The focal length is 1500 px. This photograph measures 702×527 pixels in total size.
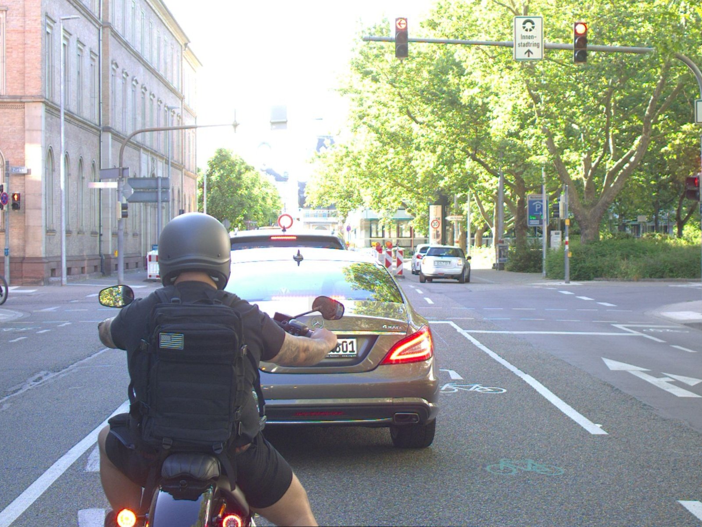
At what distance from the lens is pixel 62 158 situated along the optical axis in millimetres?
50407

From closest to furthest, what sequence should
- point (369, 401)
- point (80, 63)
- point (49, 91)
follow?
point (369, 401) → point (49, 91) → point (80, 63)

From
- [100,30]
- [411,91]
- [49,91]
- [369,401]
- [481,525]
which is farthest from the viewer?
[411,91]

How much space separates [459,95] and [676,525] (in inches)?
2419

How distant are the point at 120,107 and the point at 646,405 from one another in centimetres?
4857

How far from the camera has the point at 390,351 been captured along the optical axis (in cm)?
975

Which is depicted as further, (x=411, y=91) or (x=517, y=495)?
(x=411, y=91)

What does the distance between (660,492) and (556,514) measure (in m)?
0.96

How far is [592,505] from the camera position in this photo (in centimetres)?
866

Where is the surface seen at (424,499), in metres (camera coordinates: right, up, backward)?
(0.43, -1.38, -8.86)

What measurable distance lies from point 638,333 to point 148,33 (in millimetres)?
48244

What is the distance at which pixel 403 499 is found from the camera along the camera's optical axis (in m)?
8.82

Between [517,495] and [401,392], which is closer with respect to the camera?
[517,495]

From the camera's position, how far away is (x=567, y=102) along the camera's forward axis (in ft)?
210

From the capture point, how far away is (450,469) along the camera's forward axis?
9979 mm

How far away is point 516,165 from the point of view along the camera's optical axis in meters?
68.9

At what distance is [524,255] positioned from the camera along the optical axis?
71393 millimetres

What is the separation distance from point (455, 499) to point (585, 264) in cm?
4740

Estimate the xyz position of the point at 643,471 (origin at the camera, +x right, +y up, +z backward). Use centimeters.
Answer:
(194, -136, -995)

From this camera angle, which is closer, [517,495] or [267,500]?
[267,500]

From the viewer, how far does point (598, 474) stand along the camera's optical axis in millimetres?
9894

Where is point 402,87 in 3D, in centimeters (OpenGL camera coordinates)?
(263, 903, -7757)

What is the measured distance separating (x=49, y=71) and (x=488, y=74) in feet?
58.1
